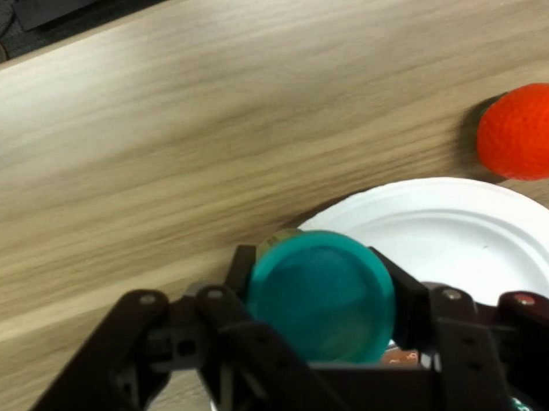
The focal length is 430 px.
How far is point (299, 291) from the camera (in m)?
0.147
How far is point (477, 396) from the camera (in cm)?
7.7
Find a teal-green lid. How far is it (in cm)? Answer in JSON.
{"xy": [322, 298], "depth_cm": 14.6}
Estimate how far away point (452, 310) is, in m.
0.116
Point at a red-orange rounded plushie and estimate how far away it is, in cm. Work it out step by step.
Pixel: (537, 132)
Edge pixels: (536, 83), (536, 179)
Size in the image = 179 - 83 = 96 px
Real size ≈ 4.2 cm
Depth = focal length * real size / size in the image = 430 * 4.2 / 96 = 18.8 cm
